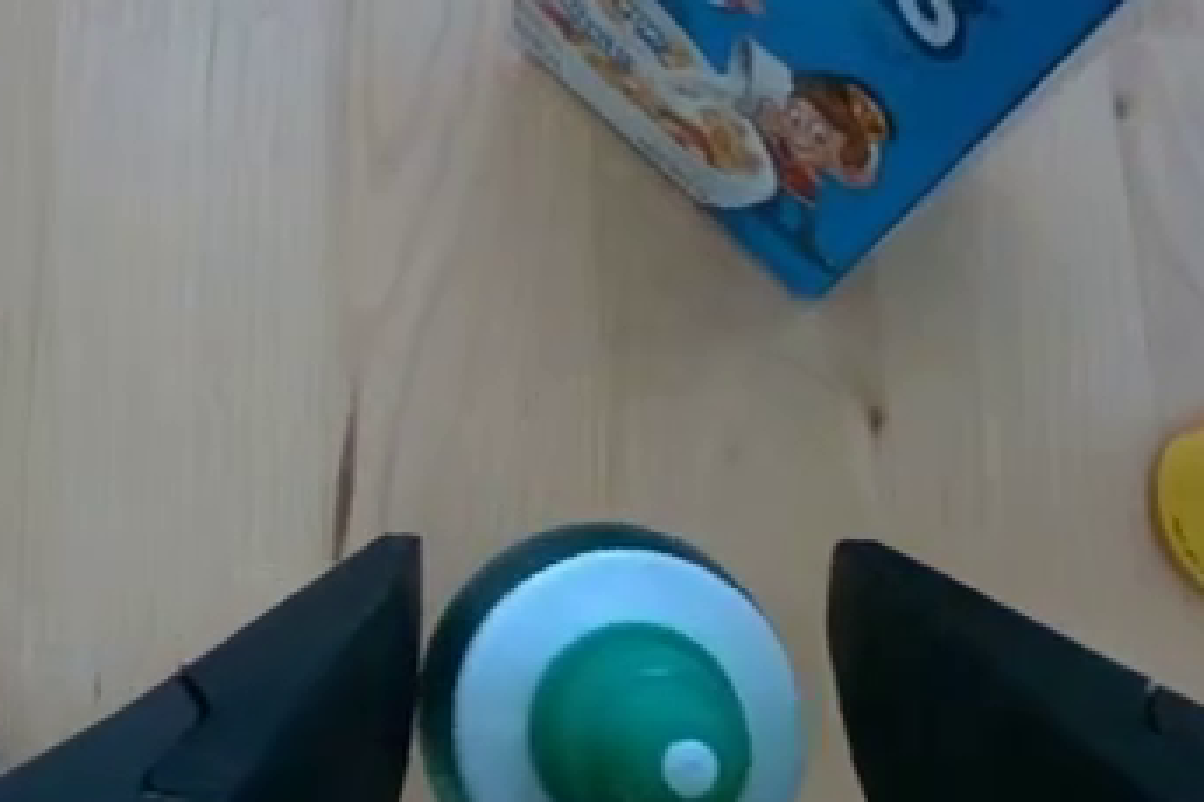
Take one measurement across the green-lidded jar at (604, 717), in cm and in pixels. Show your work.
Actual size: about 3.0 cm
Endpoints: (421, 717), (799, 717)
Apparent size = 799 - 421 = 378 px
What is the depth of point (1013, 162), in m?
0.201
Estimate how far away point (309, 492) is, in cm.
18.2
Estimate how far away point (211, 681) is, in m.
0.074
